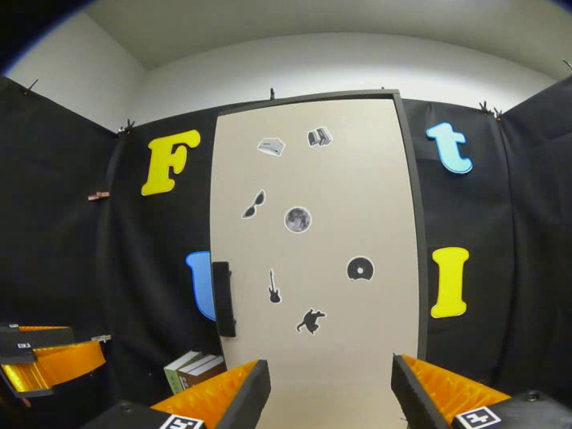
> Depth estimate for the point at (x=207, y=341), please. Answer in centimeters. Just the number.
87.8
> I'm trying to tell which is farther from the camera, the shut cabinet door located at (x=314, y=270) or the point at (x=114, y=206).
point at (x=114, y=206)
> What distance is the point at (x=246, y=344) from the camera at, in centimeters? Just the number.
41.3
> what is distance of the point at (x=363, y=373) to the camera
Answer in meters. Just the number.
0.352
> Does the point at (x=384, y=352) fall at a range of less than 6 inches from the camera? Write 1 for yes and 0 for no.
0
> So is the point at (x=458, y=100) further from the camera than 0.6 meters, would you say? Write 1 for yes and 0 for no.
1
